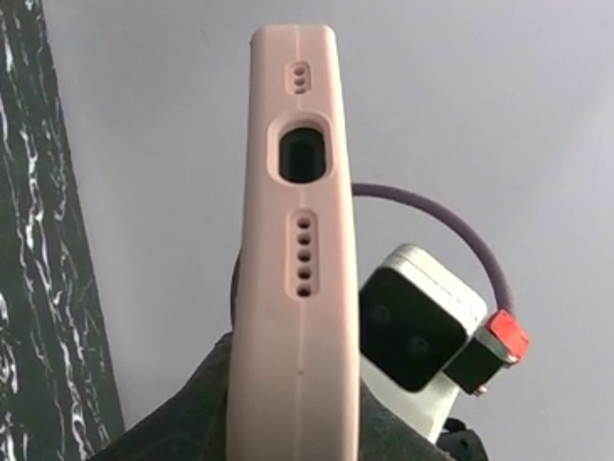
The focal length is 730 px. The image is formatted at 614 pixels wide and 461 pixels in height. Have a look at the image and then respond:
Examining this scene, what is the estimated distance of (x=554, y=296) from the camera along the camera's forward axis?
0.76 m

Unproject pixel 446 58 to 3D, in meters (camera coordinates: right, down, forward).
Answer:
(0.144, -0.178, 0.765)

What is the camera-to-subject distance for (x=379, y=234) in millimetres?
770

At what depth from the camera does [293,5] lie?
77.3 cm

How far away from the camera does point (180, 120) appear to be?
0.78m

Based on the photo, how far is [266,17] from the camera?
77.5cm

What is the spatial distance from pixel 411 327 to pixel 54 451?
0.41 meters

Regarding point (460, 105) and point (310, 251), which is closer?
point (310, 251)

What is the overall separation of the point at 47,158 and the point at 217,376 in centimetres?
61.9

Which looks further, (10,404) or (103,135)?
(103,135)

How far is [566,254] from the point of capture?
0.76m

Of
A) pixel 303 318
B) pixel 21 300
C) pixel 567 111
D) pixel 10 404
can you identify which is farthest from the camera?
pixel 567 111

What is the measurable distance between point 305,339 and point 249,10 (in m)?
0.74

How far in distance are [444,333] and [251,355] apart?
200 millimetres

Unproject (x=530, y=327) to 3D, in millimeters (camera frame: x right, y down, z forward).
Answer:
(235, 102, 764)

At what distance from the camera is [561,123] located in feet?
2.49

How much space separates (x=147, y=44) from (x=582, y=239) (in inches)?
19.78

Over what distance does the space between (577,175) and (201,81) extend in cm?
40.6

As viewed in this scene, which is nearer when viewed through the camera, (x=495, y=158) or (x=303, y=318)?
(x=303, y=318)

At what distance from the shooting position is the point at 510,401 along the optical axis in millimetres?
767

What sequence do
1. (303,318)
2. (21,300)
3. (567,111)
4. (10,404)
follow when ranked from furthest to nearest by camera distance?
1. (567,111)
2. (21,300)
3. (10,404)
4. (303,318)

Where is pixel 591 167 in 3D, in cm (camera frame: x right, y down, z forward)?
(29.3, -6.4, 75.7)

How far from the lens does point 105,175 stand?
78.5 centimetres
